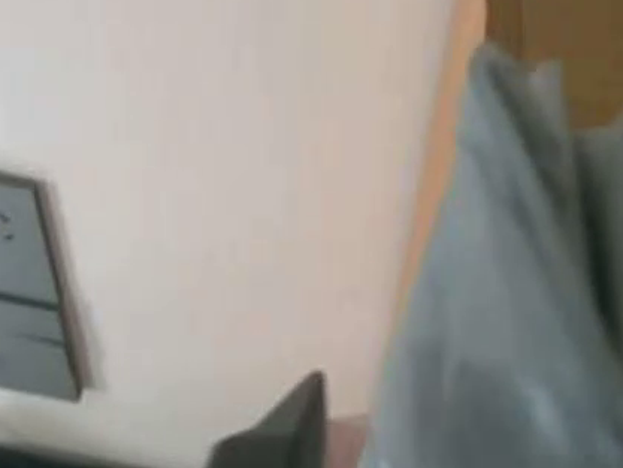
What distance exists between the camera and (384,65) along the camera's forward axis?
39.1cm

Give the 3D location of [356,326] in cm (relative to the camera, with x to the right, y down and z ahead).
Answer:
(3.2, 4.9, 50.4)

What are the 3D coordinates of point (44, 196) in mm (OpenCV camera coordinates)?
(-168, -16, 490)

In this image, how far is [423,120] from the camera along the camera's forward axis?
1.323 feet

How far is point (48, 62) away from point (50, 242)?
11.6 centimetres

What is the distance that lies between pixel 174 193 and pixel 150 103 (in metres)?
0.050

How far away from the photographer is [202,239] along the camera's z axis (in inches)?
19.10

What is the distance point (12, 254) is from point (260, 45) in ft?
0.756

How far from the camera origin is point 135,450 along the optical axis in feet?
2.097

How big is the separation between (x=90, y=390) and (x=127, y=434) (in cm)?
4.8

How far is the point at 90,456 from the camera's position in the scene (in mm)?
656

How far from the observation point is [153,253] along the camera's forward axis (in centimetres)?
50.0

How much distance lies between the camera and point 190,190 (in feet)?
1.522

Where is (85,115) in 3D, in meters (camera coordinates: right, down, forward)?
(-0.129, -0.050, 0.447)

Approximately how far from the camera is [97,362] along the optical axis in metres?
0.578

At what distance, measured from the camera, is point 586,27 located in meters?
0.238
